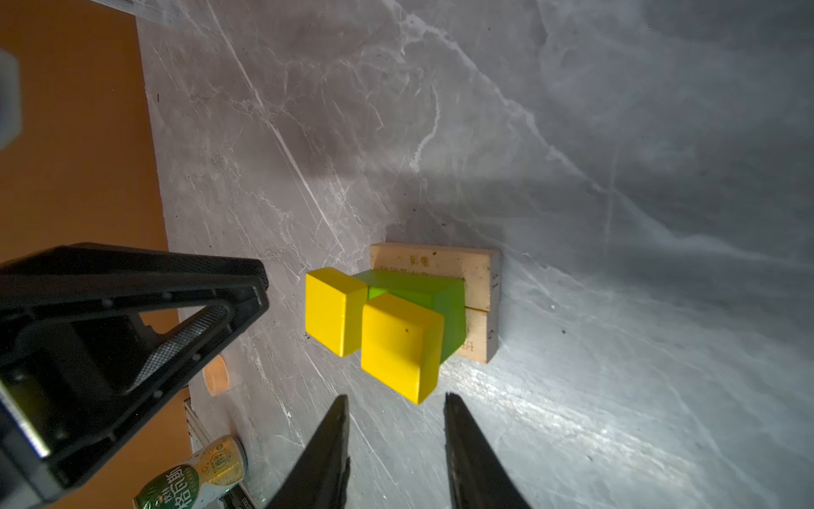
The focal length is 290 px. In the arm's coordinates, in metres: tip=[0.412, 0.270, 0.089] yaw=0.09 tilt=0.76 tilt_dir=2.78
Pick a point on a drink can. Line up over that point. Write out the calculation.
Drink can: at (198, 476)
Going straight down, the gripper lands at: (420, 388)
Error right in the image ≈ -0.348 m
Error up in the image ≈ -0.268 m
Image right, in the arm's axes = (cos(yaw), sin(yaw)) = (cos(0.09), sin(0.09)) = (0.996, 0.090)
Image up, in the arm's axes = (-sin(yaw), cos(yaw)) = (-0.090, 0.996)
Move = error right * image right + error up * image up = -0.348 * (0.996, 0.090) + (-0.268) * (-0.090, 0.996) = (-0.322, -0.298) m
Goal = tip + move = (0.412, 0.270) + (-0.322, -0.298) = (0.090, -0.028) m
Distance to move = sqrt((-0.322)^2 + (-0.298)^2) = 0.439 m
Lined up to begin with (within 0.02 m)? 0.439 >= 0.02, so no
